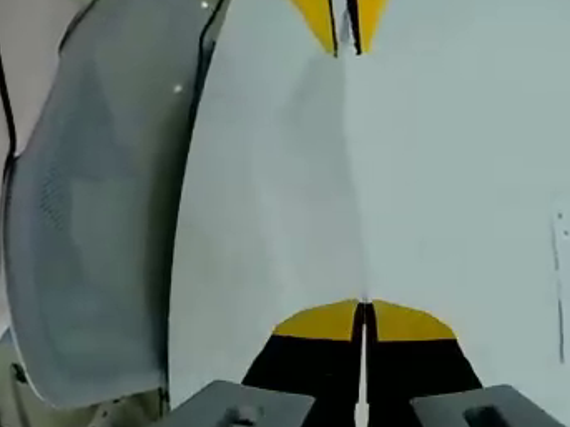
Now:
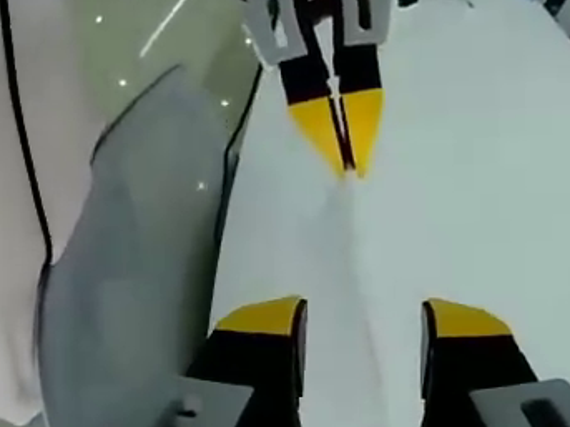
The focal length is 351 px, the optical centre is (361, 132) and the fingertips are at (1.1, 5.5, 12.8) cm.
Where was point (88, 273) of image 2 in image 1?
[54, 165]
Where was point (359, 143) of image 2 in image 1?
[365, 13]
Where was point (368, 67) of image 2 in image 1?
out of view
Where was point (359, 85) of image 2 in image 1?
out of view
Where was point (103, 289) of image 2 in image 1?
[71, 183]
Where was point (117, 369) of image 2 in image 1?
[85, 272]
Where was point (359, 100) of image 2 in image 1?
out of view
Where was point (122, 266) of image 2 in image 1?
[89, 158]
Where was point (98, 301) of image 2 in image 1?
[65, 196]
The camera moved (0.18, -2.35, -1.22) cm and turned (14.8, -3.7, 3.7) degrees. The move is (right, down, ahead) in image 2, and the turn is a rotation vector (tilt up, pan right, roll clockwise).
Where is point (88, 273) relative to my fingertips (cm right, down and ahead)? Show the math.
Same point in image 1: (54, 165)
Lens distortion: too large to triangulate
Depth by eye ≈ 20.5 cm
Right of the camera ≈ -22.2 cm
Down from the camera ≈ 11.5 cm
From the fingertips = (right, down, depth) − fingertips = (-22.2, 11.5, 20.5) − (1.1, 5.5, 12.8) = (-23.3, 6.0, 7.7) cm
Between the fingers? no
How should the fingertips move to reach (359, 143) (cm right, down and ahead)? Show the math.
Same point in image 1: (365, 13)
Lens distortion: too large to triangulate
Depth by eye ≈ 18.1 cm
Right of the camera = (x − centre x) × depth / focal length = (359 − 361) × 18.1 / 351 = -0.1 cm
Down from the camera = (y − centre y) × depth / focal length = (143 − 132) × 18.1 / 351 = 0.6 cm
From the fingertips = (right, down, depth) − fingertips = (-0.1, 0.6, 18.1) − (1.1, 5.5, 12.8) = (-1.2, -4.9, 5.3) cm
Between the fingers? no
